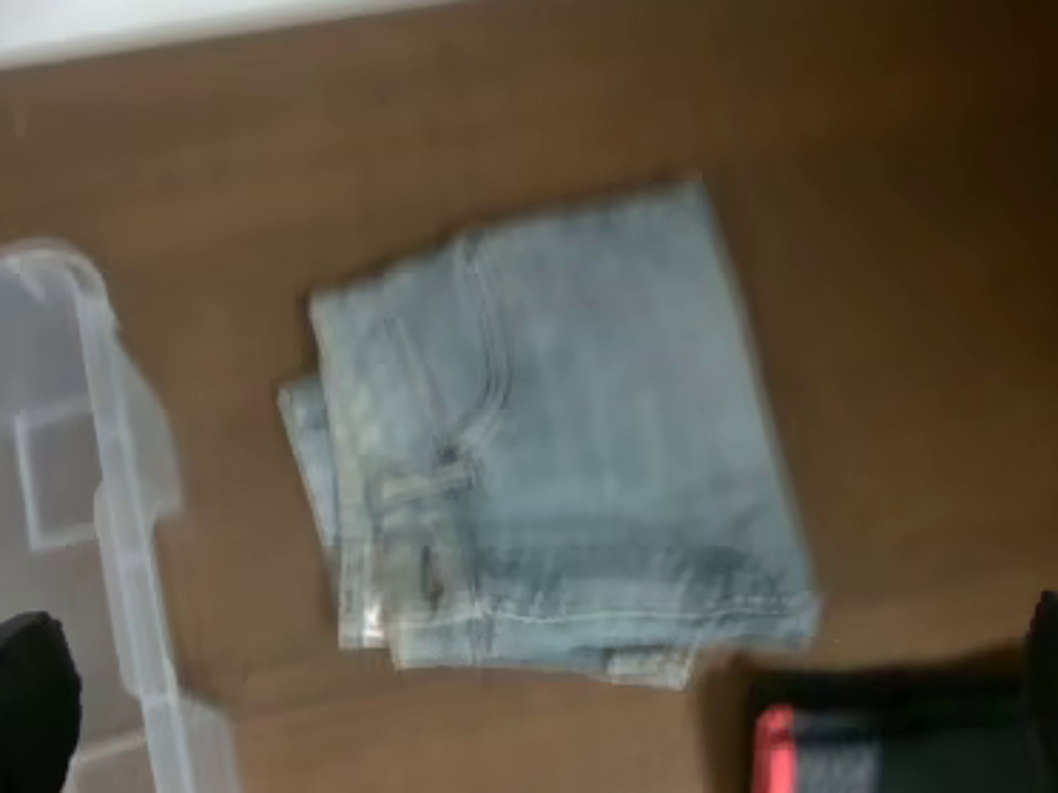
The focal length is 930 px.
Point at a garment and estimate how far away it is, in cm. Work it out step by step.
Location: (536, 456)
Endpoints: (320, 523), (764, 410)
Size in pixels = √((764 − 320)² + (523 − 410)²) = 458 px
Physical size ≈ 22.9 cm
Distance = focal length × physical size ÷ size in pixels = 930 × 22.9 ÷ 458 = 46.5 cm
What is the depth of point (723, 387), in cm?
46.7
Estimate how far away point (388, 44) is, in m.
0.590
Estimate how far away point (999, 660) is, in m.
0.454
